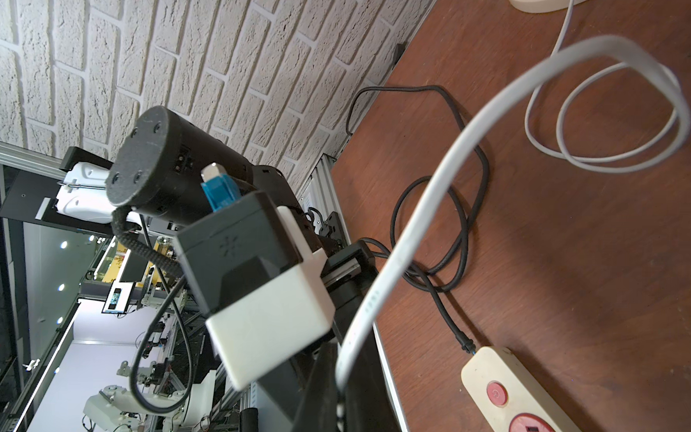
**The surface at (x=113, y=34) is how far from the camera in inches?**
around 18.2 in

**how much further back is the surface at (x=70, y=38) compared to the surface at (x=96, y=174)
Use inches.**
around 4.5 in

**Distance of the surface at (x=220, y=301) from camera < 2 in?**
no

**Can you see whether the surface at (x=174, y=208) or the surface at (x=515, y=243) is farther from the camera?**
the surface at (x=515, y=243)

**So how far is the surface at (x=113, y=34) from the surface at (x=651, y=137) in inches?**
around 29.5 in

**I want to know how far the surface at (x=651, y=137) is from the camera. Use inches.**
around 8.0 in

